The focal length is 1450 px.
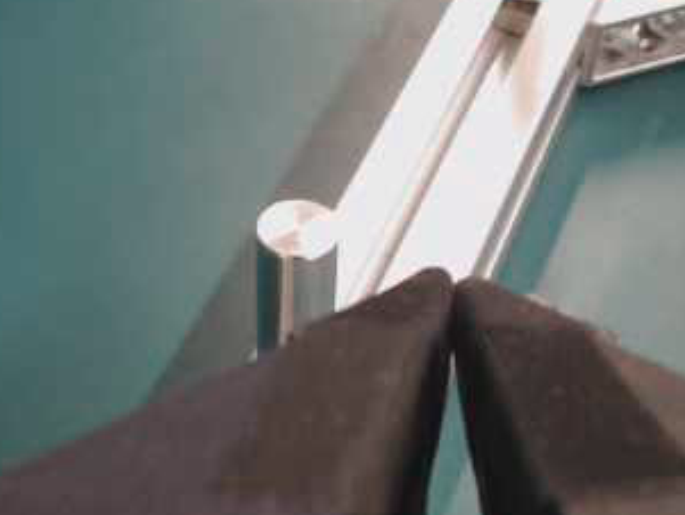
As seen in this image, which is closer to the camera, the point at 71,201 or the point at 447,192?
the point at 447,192

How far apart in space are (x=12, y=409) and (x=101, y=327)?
2.5 centimetres

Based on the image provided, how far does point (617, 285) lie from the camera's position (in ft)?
0.997

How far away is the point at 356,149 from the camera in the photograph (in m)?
0.331

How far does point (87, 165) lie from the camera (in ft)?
1.064

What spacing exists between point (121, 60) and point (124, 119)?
21 mm

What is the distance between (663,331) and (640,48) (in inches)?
3.11

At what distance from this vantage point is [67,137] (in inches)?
13.00

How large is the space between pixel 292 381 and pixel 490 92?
213 millimetres

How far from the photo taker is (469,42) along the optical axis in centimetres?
31.3

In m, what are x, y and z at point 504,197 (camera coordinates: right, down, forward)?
(0.032, -0.012, 0.284)

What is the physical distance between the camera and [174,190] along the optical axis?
320mm

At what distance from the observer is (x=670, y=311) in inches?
11.80

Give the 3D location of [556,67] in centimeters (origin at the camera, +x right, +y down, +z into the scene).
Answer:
(4.6, -4.1, 31.2)

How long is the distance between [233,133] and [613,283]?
0.307 feet

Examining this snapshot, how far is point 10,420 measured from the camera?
278 millimetres

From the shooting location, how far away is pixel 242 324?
29.5cm

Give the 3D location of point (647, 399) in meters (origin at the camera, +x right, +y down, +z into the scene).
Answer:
(0.020, 0.010, 0.097)

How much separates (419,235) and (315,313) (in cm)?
7.1
